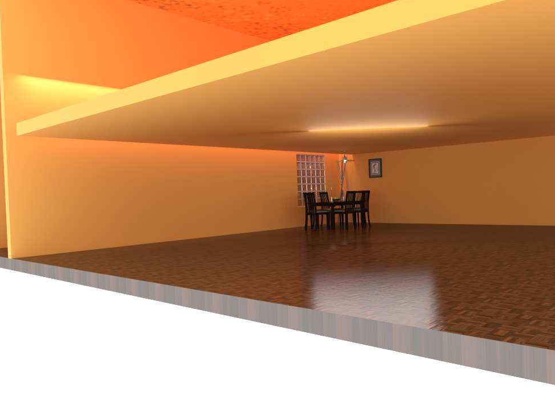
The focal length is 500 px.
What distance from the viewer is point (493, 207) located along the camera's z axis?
10397mm

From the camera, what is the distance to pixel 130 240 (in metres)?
8.63

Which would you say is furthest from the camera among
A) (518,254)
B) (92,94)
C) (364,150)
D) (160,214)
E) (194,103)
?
(364,150)

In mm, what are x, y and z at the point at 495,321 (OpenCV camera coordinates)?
(1281, 664, 2960)

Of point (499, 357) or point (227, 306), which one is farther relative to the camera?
point (227, 306)

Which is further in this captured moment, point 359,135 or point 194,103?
point 359,135

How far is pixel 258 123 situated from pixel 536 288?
3.90 meters

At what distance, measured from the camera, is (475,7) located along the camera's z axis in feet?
8.51

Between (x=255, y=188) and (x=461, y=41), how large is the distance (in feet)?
25.8

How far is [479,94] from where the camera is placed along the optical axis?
5.03 metres

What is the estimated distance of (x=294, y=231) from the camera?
34.1ft

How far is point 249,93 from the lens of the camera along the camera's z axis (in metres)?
4.58

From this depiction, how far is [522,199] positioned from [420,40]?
8001 mm

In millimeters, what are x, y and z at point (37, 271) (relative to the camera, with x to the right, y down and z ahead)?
(-3154, 820, 6625)

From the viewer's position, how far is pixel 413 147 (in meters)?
11.0

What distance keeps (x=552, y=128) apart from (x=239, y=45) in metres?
6.13

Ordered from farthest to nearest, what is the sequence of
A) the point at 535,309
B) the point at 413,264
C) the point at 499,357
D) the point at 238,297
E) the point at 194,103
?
1. the point at 413,264
2. the point at 194,103
3. the point at 238,297
4. the point at 535,309
5. the point at 499,357

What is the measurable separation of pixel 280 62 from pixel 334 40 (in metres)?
0.48

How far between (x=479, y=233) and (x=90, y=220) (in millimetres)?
6454

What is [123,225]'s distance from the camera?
8536 mm

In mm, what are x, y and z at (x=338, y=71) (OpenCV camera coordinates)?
(466, -1049, 3853)

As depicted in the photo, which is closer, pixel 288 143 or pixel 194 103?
pixel 194 103

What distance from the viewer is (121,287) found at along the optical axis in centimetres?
515
